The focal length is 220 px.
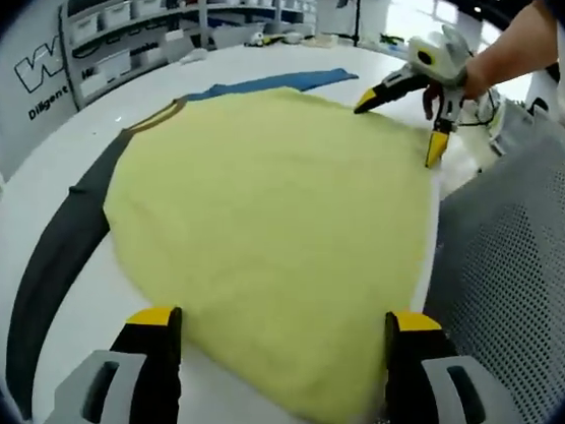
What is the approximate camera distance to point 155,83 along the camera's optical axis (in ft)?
1.696

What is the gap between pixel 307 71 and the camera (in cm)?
47.9

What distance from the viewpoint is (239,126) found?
0.851 ft

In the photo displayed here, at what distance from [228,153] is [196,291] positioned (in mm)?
149

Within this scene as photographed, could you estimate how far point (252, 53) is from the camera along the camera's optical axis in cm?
76.3

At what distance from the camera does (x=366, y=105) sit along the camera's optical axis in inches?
11.28

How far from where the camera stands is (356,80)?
45.3 cm

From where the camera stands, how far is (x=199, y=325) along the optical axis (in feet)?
0.364

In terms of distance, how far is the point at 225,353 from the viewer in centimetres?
10.1

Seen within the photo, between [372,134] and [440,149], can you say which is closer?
[440,149]

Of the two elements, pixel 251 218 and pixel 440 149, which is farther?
pixel 440 149

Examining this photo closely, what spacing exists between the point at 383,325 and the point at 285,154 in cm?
18.1

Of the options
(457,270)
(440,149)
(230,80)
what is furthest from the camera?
(230,80)

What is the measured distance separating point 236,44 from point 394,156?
5.090 feet

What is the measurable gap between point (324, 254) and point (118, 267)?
162 mm

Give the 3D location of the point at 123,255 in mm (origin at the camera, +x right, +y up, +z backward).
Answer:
(-130, -34, -138)

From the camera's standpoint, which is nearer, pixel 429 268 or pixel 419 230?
pixel 429 268

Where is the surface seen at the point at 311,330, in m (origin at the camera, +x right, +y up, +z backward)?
(0.017, -0.069, -0.111)

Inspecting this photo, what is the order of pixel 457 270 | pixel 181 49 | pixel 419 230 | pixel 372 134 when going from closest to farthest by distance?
1. pixel 457 270
2. pixel 419 230
3. pixel 372 134
4. pixel 181 49

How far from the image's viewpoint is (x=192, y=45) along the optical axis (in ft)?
5.356

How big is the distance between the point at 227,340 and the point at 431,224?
0.621 ft

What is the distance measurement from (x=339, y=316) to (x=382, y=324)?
0.030m

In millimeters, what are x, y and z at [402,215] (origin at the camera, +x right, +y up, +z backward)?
(106, -2, -169)
